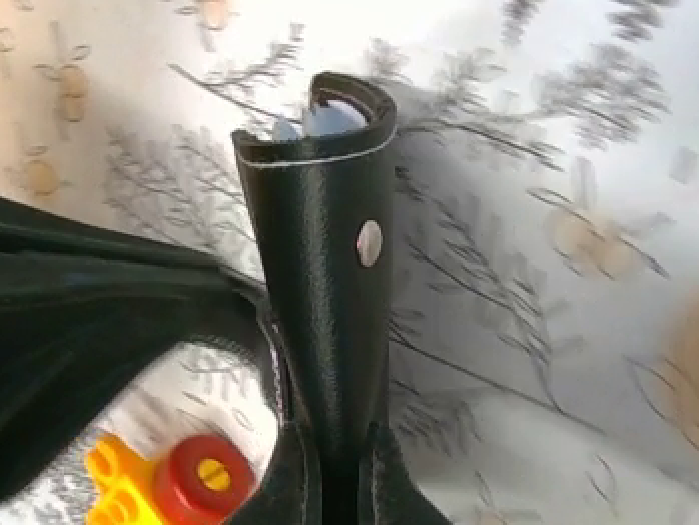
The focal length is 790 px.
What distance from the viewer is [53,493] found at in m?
0.301

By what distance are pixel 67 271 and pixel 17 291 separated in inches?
0.64

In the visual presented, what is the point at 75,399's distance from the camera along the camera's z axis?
0.185m

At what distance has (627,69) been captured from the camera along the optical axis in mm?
147

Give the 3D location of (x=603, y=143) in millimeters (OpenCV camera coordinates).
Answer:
(49, -23, 152)

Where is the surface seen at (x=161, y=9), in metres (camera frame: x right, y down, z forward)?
(-0.048, -0.064, 0.206)

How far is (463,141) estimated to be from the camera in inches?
6.64

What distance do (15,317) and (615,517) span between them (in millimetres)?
136

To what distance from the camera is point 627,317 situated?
15.8 cm

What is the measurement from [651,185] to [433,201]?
0.154ft

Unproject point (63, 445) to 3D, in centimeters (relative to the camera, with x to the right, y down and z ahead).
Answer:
(-7.0, 4.4, 18.7)

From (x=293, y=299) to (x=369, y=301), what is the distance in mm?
12

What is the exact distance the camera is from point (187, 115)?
210 mm

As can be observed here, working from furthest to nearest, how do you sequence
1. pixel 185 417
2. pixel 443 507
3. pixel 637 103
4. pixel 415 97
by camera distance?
pixel 185 417 → pixel 443 507 → pixel 415 97 → pixel 637 103

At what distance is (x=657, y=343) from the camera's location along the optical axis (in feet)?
0.510

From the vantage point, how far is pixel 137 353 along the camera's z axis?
0.625 ft

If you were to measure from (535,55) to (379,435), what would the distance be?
7.9 cm

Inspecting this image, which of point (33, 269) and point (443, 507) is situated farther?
point (443, 507)

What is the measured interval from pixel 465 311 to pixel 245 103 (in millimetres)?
75

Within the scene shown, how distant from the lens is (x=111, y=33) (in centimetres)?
21.8

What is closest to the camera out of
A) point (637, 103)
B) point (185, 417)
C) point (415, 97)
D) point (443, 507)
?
point (637, 103)

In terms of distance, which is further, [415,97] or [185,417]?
[185,417]

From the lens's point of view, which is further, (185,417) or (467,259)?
(185,417)
